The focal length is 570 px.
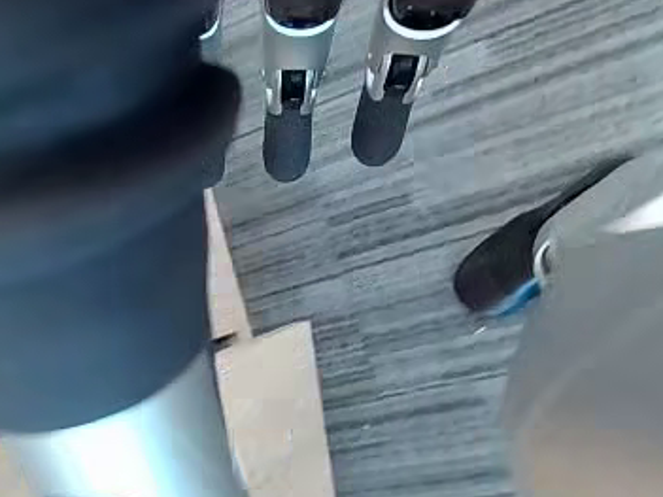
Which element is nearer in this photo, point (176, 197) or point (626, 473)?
point (176, 197)

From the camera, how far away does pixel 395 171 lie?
616mm

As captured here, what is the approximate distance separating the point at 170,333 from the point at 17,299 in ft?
0.049

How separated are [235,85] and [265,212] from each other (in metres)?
0.586

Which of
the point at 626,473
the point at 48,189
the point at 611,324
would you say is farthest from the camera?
the point at 611,324

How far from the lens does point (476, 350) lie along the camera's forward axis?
60.1 centimetres

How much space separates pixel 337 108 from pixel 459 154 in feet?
0.432

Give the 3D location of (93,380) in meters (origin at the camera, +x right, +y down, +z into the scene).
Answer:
(-0.020, 0.011, 0.045)

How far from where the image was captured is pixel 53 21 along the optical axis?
35mm

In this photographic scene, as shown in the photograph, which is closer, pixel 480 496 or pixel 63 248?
pixel 63 248

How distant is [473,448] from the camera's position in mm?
601

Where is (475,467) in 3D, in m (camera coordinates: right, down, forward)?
(0.141, 0.222, 0.601)

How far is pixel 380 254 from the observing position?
61.9 cm

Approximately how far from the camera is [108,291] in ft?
0.142

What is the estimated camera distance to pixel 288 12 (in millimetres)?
145

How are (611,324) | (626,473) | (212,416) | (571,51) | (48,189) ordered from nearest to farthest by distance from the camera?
1. (48,189)
2. (212,416)
3. (626,473)
4. (611,324)
5. (571,51)

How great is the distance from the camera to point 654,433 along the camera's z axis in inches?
6.44

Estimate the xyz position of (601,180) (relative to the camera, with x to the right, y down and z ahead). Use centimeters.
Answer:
(23.1, -5.7, 57.1)

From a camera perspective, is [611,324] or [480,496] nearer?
[611,324]

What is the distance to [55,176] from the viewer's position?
1.46 inches

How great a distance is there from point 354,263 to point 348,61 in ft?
0.682

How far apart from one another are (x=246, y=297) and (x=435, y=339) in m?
0.206

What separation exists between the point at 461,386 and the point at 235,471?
0.569 meters
